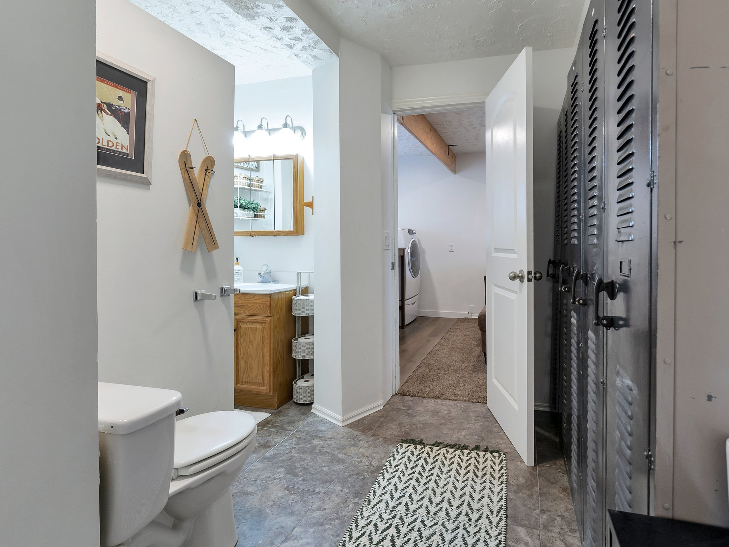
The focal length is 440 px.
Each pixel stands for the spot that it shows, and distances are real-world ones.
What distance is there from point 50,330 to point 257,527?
52.7 inches

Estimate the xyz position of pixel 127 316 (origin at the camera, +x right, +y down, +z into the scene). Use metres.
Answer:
(-0.84, 0.15, 1.57)

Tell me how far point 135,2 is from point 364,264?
1.80 m

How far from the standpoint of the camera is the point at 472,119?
4.48 metres

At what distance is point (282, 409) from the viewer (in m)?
2.90

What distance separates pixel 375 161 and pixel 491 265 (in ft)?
3.21

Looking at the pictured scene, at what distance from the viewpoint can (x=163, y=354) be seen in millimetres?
1721

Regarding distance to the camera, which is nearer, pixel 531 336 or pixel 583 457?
pixel 583 457

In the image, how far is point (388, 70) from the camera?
2967 millimetres

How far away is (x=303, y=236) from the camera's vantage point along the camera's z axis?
3319 millimetres

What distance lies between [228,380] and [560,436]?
1.74m

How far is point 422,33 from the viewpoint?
2.53 m

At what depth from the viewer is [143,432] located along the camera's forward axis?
3.37 ft

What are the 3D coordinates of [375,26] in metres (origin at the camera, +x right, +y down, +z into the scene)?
(0.06, -1.38, 2.46)

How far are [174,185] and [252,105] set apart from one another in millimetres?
1883

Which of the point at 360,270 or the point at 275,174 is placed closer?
the point at 360,270

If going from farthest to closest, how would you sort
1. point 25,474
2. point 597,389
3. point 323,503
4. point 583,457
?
point 323,503 → point 583,457 → point 597,389 → point 25,474

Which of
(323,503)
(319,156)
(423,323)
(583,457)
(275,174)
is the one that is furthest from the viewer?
(423,323)

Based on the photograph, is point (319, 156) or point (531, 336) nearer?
point (531, 336)

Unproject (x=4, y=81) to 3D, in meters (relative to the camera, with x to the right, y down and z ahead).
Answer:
(-0.48, -0.25, 0.59)

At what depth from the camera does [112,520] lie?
935 millimetres

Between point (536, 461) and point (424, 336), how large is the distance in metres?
2.99

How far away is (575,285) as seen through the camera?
1.62 meters
